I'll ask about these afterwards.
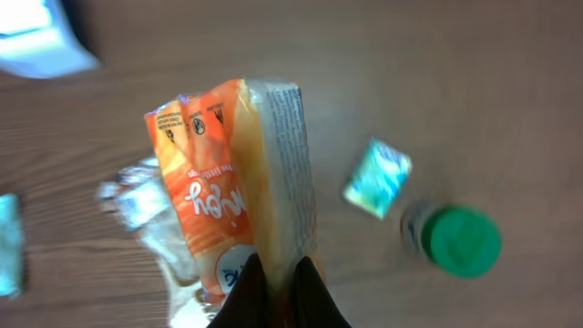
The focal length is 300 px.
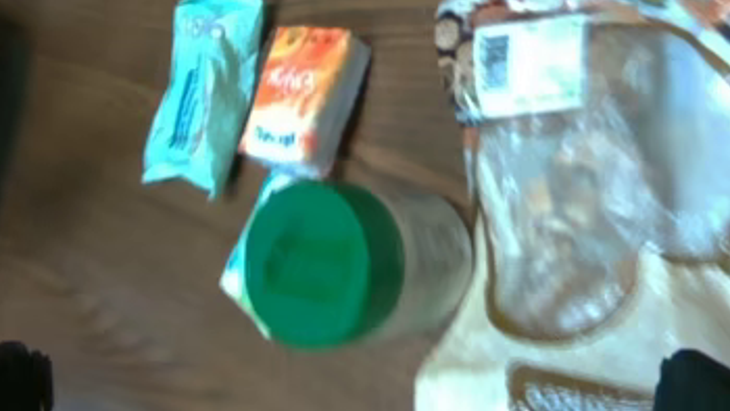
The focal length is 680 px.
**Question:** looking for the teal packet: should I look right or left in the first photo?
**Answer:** right

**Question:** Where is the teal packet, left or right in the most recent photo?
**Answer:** left

